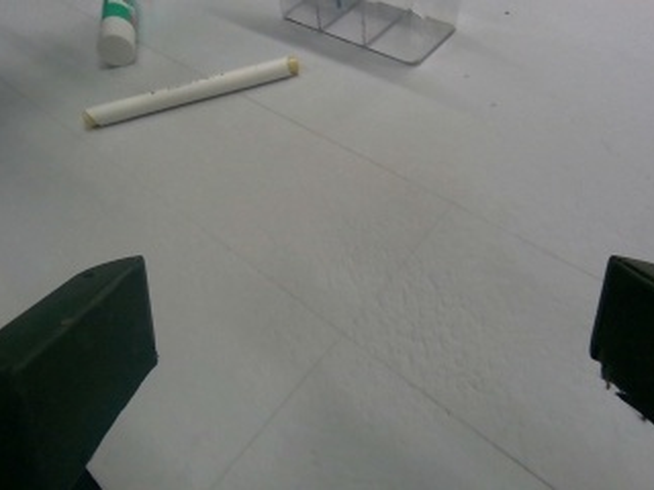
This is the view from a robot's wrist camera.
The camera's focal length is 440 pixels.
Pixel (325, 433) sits 175 millimeters from the camera.
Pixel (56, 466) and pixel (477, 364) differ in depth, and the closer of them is pixel (56, 466).
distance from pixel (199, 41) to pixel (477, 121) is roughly 221 millimeters
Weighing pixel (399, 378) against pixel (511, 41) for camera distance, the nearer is pixel (399, 378).
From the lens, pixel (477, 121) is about 265 millimeters away.
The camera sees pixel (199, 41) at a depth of 343 millimeters.
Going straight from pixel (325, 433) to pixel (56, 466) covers 128 millimeters.
